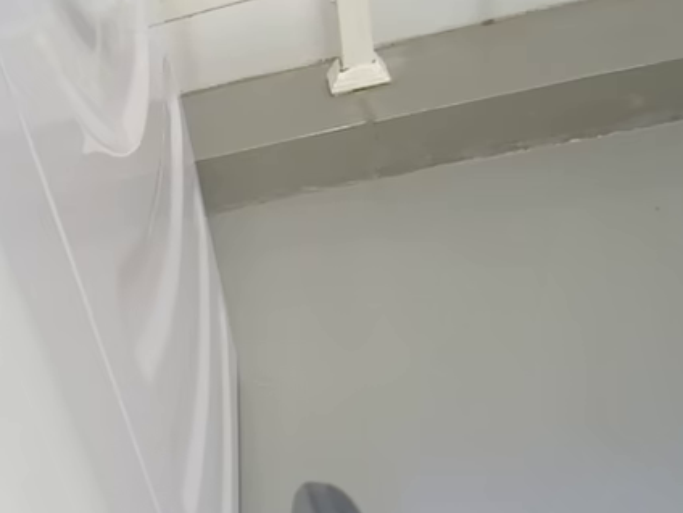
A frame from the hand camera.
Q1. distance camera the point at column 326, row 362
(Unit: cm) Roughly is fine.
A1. 68cm

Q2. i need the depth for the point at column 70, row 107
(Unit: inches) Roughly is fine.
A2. 10in

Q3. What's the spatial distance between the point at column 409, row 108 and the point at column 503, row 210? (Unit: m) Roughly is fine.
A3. 0.15m

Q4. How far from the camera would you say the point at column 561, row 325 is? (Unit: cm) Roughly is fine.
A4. 69cm

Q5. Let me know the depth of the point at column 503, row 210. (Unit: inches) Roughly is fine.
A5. 33in

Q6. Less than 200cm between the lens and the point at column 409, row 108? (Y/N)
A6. Y

